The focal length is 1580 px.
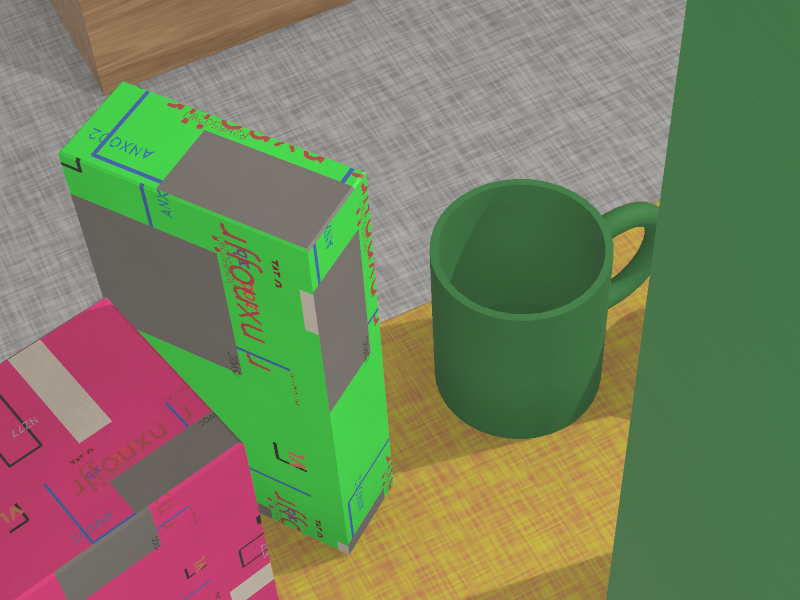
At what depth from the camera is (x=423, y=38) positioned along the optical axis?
201.0 cm

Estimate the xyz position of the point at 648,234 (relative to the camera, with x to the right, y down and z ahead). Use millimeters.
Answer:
(99, -26, 631)

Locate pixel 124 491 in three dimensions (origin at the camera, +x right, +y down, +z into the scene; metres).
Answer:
(-0.064, 0.044, 0.365)

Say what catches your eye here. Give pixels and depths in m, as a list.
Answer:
- mug (527, 272): 0.651 m

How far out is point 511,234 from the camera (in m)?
0.63

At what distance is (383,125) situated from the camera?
6.297 ft

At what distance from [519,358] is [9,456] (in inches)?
10.05

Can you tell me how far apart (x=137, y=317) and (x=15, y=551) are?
192 mm

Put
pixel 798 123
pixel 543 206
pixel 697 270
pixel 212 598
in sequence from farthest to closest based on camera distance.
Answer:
pixel 543 206 > pixel 212 598 > pixel 697 270 > pixel 798 123

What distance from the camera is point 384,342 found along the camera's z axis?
2.176 feet

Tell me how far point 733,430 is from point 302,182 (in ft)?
0.51

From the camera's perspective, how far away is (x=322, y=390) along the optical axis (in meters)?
0.52

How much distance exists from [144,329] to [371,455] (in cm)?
9.8

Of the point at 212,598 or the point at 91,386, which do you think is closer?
the point at 91,386

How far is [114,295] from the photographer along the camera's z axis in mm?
539

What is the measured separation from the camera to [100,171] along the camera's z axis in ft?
1.58

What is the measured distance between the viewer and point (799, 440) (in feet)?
1.18

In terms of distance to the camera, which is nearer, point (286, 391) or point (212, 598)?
point (212, 598)
